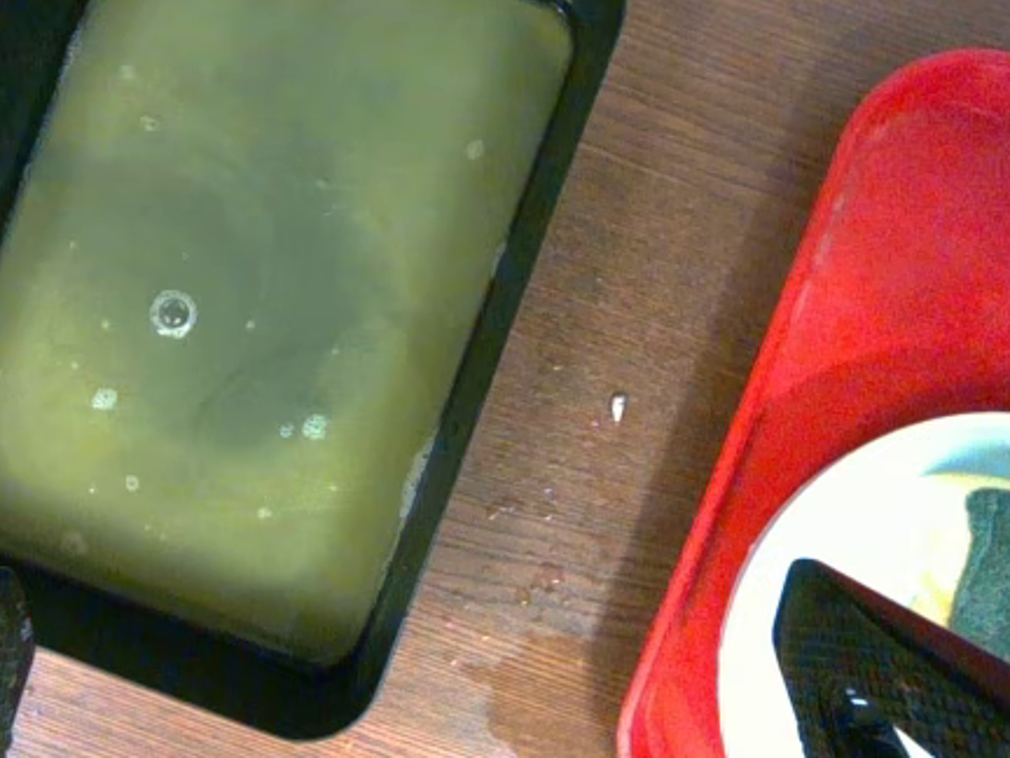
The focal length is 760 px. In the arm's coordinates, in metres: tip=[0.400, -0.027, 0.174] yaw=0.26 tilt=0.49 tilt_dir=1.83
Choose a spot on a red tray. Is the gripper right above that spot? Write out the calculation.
Red tray: at (964, 300)
Going straight down, the gripper lands at: (406, 448)
Gap right in the image ~ 0.204 m
Gap up in the image ~ 0.055 m
Image right, in the arm's axes = (cos(yaw), sin(yaw)) = (cos(0.26), sin(0.26)) = (0.966, 0.257)
Image up, in the arm's axes = (-sin(yaw), cos(yaw)) = (-0.257, 0.966)
Move = gap right * image right + gap up * image up = 0.204 * (0.966, 0.257) + 0.055 * (-0.257, 0.966) = (0.183, 0.106) m
Goal = tip + move = (0.400, -0.027) + (0.183, 0.106) = (0.583, 0.079) m
Distance to move = sqrt(0.183**2 + 0.106**2) = 0.211 m
Lined up (within 0.02 m)? 0.211 >= 0.02, so no
